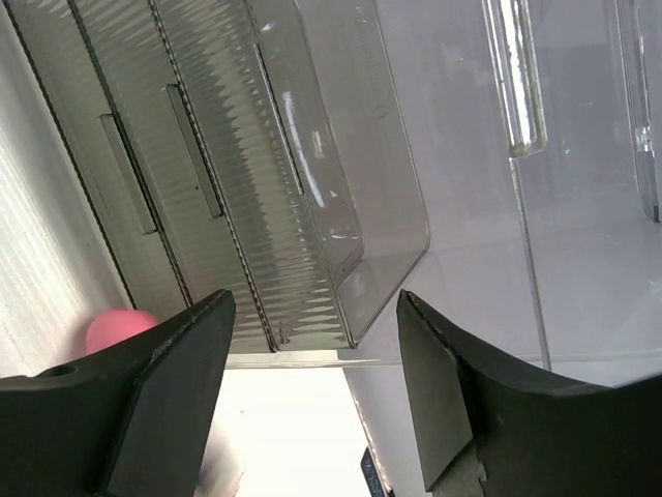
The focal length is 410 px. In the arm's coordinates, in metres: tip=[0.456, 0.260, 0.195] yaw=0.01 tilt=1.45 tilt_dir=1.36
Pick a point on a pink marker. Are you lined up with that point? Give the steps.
Pink marker: at (112, 329)
Spot straight below the gripper: (45, 344)
Error right in the picture ~ 0.018 m
Error up in the picture ~ 0.009 m
Picture right, in the arm's axes = (cos(yaw), sin(yaw)) = (cos(0.01), sin(0.01)) = (1.000, 0.010)
Picture up, in the arm's axes = (-sin(yaw), cos(yaw)) = (-0.010, 1.000)
Move = error right * picture right + error up * picture up = 0.018 * (1.000, 0.010) + 0.009 * (-0.010, 1.000) = (0.018, 0.009) m
Goal = tip + move = (0.456, 0.260) + (0.018, 0.009) = (0.474, 0.269) m
Length of the move = sqrt(0.018**2 + 0.009**2) = 0.02012 m
Lined up (within 0.02 m)? 0.02012 >= 0.02, so no
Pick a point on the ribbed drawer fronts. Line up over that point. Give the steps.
Ribbed drawer fronts: at (207, 156)
Spot straight below the gripper: (45, 344)
Error right in the picture ~ -0.005 m (as if seen from straight overhead; perspective puts the point's pixel right of the landing spot)
Error up in the picture ~ 0.085 m
Picture right, in the arm's axes = (cos(yaw), sin(yaw)) = (cos(0.01), sin(0.01)) = (1.000, 0.010)
Picture up, in the arm's axes = (-sin(yaw), cos(yaw)) = (-0.010, 1.000)
Move = error right * picture right + error up * picture up = -0.005 * (1.000, 0.010) + 0.085 * (-0.010, 1.000) = (-0.006, 0.085) m
Goal = tip + move = (0.456, 0.260) + (-0.006, 0.085) = (0.450, 0.345) m
Length of the move = sqrt((-0.006)**2 + 0.085**2) = 0.085 m
Already lined up (within 0.02 m)? 0.085 >= 0.02, so no
